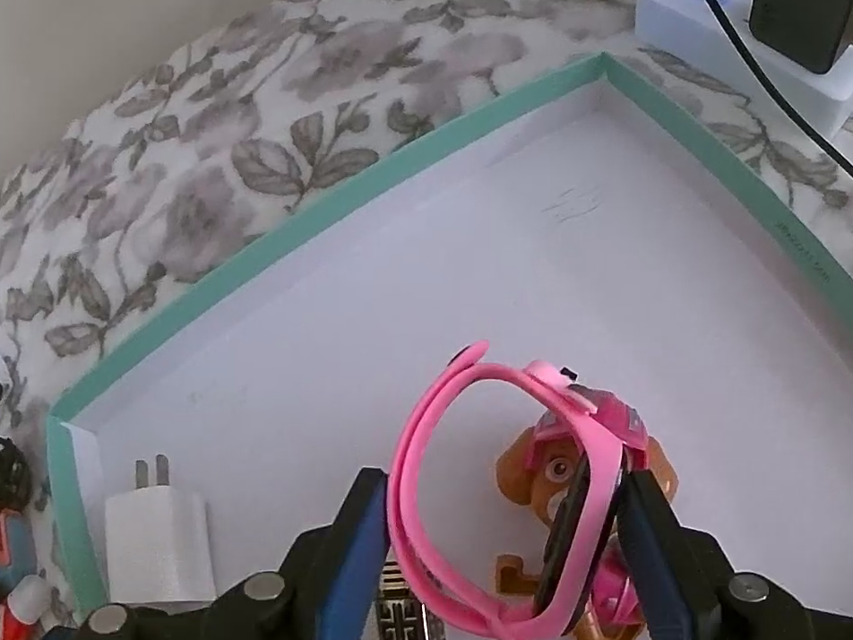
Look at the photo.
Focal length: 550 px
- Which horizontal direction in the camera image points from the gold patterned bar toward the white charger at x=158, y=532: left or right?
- left
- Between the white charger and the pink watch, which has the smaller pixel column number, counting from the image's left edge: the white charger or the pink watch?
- the white charger
